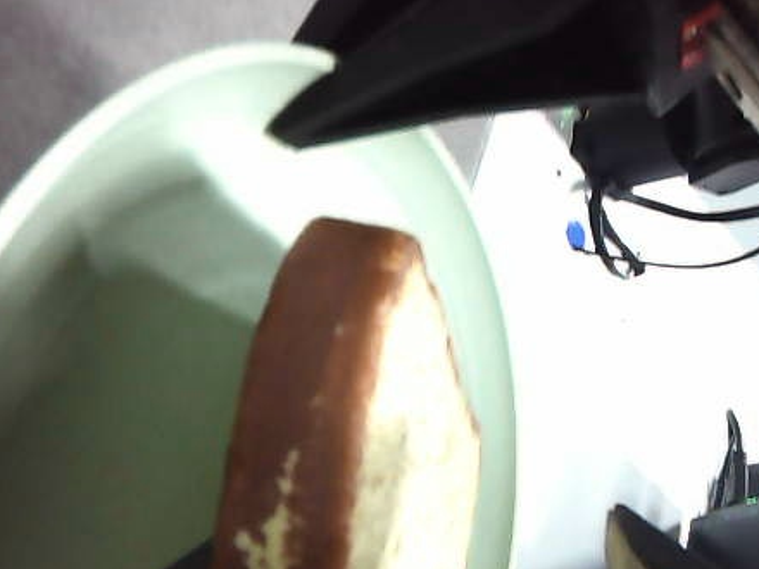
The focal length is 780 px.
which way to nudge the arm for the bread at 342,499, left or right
Left
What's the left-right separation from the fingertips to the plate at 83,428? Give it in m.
0.064 m to the left
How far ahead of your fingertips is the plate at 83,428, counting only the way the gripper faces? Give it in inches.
About 0.8 in
